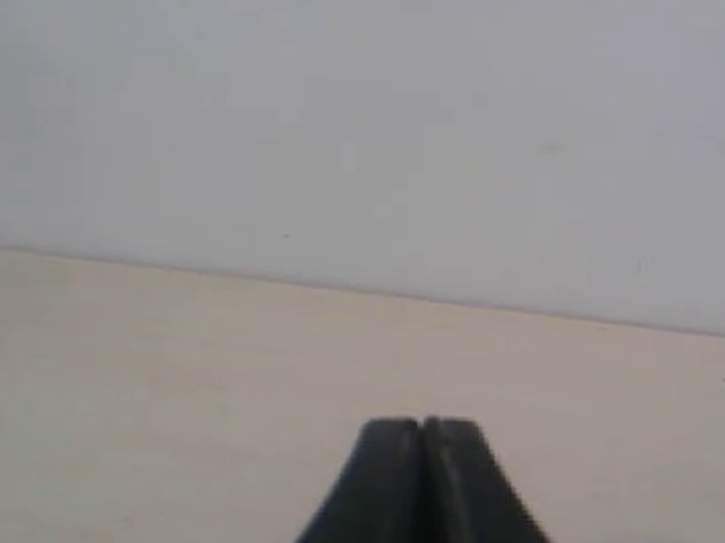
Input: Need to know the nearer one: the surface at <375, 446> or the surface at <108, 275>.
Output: The surface at <375, 446>
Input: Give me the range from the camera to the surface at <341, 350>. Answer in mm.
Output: 633 mm
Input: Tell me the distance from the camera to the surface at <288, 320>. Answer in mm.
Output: 661 mm
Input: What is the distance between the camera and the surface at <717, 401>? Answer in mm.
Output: 637 mm
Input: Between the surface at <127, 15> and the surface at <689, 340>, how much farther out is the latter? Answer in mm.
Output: 94 mm
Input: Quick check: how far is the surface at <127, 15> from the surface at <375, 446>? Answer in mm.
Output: 563 mm
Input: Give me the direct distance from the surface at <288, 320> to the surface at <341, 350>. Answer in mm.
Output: 49 mm
